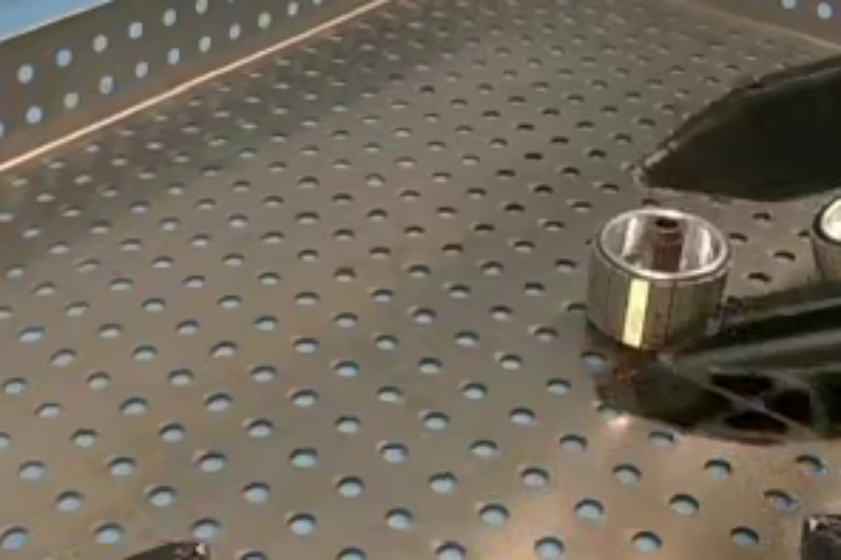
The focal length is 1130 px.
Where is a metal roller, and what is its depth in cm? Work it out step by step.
Position in the image: (657, 257)
Opposite edges: (589, 278), (725, 278)
Apparent span = 725 - 589 = 136 px
Actual span ≈ 3.6 cm
Distance = focal length × actual span / apparent span = 1130 × 3.6 / 136 = 29.9 cm
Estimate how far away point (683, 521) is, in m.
0.26
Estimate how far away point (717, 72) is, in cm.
42.4
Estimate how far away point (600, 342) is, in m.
0.31
